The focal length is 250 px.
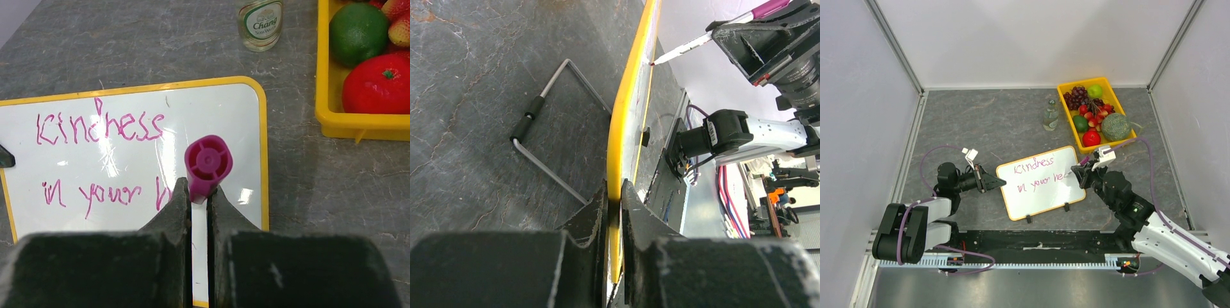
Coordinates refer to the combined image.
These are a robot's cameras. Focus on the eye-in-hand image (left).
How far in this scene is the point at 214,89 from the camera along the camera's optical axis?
0.667 ft

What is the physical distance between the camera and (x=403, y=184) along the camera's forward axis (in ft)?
0.874

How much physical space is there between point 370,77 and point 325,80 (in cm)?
4.1

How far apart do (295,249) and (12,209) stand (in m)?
0.356

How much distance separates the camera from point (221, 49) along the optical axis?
413 millimetres

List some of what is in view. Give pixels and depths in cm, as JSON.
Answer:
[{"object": "marker", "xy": [206, 168], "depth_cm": 7.1}]

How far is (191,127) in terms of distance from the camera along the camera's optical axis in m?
0.214

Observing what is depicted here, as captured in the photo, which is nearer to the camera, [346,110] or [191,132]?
[191,132]

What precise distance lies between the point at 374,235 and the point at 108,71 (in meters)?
0.474

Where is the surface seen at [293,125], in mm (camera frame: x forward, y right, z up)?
(326, 117, 38)

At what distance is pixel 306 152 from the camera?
0.307 meters

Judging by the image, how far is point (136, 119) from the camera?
228 mm

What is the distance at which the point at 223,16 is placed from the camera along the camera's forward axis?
1.458ft

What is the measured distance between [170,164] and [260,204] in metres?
0.086

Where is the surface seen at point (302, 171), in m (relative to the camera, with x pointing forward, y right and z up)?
(0.298, 0.118, -0.020)

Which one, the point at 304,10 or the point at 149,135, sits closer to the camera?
the point at 149,135

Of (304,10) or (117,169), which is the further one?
(304,10)

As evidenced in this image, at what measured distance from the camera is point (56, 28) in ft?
1.873
